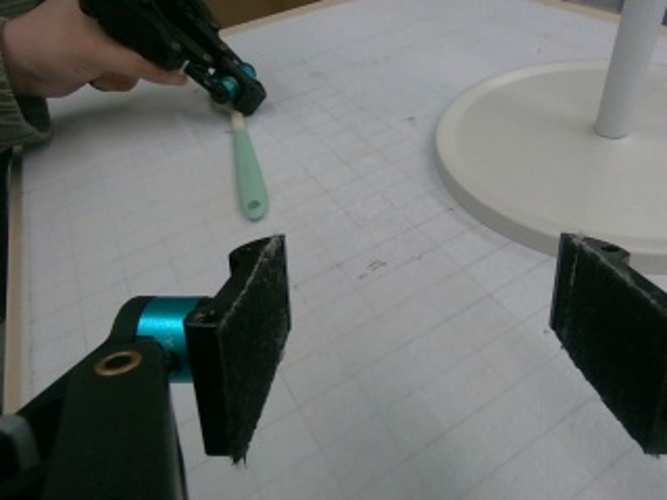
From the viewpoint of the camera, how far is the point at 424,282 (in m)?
0.209

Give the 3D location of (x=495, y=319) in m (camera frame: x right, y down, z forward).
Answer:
(0.069, 0.030, 0.187)

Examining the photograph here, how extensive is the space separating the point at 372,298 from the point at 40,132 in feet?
1.040

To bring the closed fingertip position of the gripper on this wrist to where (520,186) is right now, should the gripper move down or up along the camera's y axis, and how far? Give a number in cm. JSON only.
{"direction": "up", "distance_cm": 4.2}

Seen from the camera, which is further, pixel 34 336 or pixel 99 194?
pixel 99 194

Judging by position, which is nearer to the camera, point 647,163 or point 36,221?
point 647,163

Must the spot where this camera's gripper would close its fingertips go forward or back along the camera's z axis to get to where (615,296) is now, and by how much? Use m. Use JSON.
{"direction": "back", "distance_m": 0.034}

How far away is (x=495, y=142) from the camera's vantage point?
262 millimetres

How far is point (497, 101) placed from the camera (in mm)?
300

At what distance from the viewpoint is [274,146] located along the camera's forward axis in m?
0.324

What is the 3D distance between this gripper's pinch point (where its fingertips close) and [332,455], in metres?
0.083

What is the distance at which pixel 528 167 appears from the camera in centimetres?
24.0

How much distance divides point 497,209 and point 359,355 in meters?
0.101

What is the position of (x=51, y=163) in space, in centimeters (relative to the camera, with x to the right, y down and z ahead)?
(-21.1, -6.5, 35.9)

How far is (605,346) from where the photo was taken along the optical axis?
0.081m

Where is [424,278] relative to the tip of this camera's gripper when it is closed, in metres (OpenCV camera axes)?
(0.024, 0.005, 0.100)

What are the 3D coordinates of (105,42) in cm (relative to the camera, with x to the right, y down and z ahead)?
(-15.6, -14.3, 32.5)

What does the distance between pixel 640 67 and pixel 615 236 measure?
0.322 feet

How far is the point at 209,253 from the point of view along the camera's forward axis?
0.251 metres

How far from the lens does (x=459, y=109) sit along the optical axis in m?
0.297

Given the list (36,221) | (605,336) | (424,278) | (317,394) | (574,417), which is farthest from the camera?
(36,221)

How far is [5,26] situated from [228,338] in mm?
372

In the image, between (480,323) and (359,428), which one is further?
(480,323)

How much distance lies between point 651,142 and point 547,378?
0.164 metres

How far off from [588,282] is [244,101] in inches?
12.18

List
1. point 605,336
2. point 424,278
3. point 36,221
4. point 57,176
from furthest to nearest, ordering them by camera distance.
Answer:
point 57,176 → point 36,221 → point 424,278 → point 605,336

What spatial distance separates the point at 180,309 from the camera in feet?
0.269
